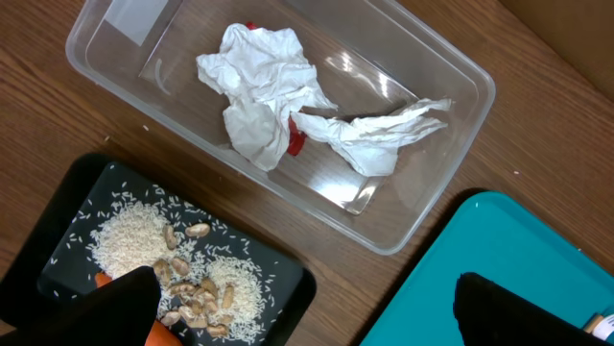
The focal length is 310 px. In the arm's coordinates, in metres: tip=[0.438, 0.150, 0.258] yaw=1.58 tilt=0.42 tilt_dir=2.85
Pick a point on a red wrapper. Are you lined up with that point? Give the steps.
Red wrapper: pixel (296, 143)
Where the gripper would land: (277, 194)
Error right in the picture ~ 0.019 m
Error up in the picture ~ 0.053 m
Picture right, in the arm's axes = (cos(yaw), sin(yaw)) = (cos(1.58), sin(1.58)) = (-0.009, 1.000)
Picture up, in the arm's axes = (-sin(yaw), cos(yaw)) = (-1.000, -0.009)
Move = error right * picture right + error up * picture up = 0.019 * (-0.009, 1.000) + 0.053 * (-1.000, -0.009) = (-0.053, 0.019) m
New position = tip + move = (0.438, 0.150) + (-0.053, 0.019) = (0.385, 0.169) m
Distance to move = sqrt((-0.053)**2 + 0.019**2) = 0.056 m
Lined up (within 0.02 m)? 0.056 >= 0.02, so no
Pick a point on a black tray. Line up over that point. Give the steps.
Black tray: pixel (57, 222)
Where the gripper would land: (277, 194)
Error right in the picture ~ -0.227 m
Error up in the picture ~ -0.032 m
Picture right, in the arm's axes = (cos(yaw), sin(yaw)) = (cos(1.58), sin(1.58)) = (-0.009, 1.000)
Picture up, in the arm's axes = (-sin(yaw), cos(yaw)) = (-1.000, -0.009)
Move = error right * picture right + error up * picture up = -0.227 * (-0.009, 1.000) + (-0.032) * (-1.000, -0.009) = (0.034, -0.227) m
New position = tip + move = (0.438, 0.150) + (0.034, -0.227) = (0.472, -0.077) m
Distance to move = sqrt(0.034**2 + (-0.227)**2) = 0.230 m
Already lined up (within 0.02 m)? 0.230 >= 0.02, so no
